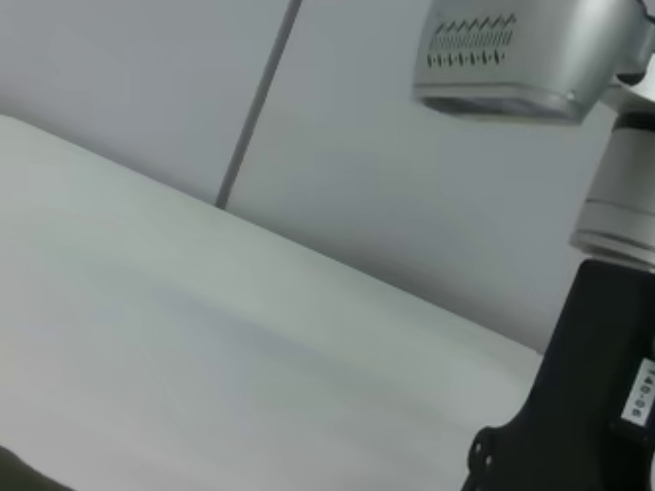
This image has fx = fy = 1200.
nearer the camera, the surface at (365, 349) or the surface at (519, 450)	The surface at (519, 450).
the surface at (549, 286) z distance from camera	785 mm.
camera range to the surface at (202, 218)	771 mm.
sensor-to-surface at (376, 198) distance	786 mm.
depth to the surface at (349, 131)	776 mm.
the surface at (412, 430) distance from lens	625 mm.
